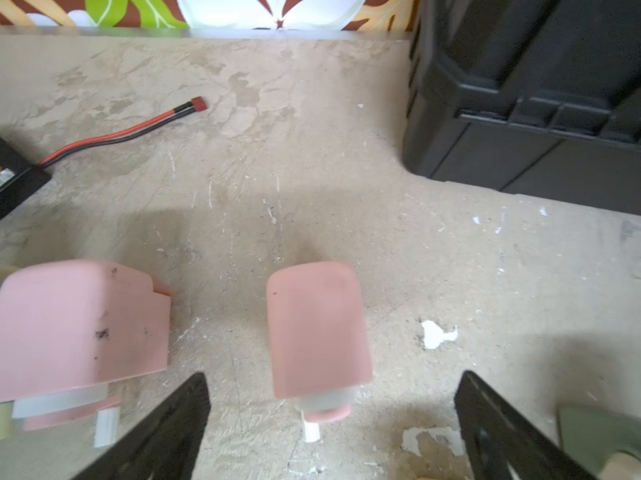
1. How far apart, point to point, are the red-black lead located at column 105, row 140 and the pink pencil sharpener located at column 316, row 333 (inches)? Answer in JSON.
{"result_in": 10.4}
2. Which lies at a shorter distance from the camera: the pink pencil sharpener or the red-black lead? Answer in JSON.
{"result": "pink pencil sharpener"}
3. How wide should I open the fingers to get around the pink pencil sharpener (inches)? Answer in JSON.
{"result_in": 2.0}
